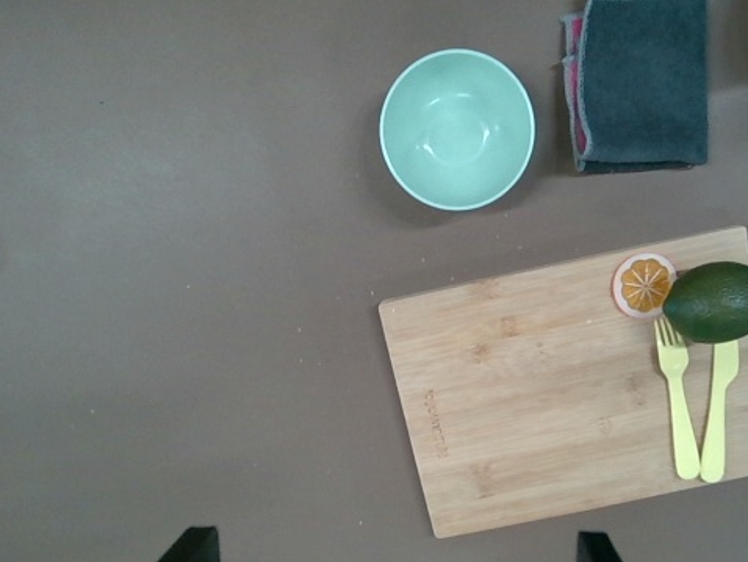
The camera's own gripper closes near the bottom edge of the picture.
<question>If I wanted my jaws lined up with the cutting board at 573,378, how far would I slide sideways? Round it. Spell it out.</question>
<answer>Thirteen centimetres to the right</answer>
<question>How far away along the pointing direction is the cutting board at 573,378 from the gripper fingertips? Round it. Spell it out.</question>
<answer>Thirty-nine centimetres</answer>
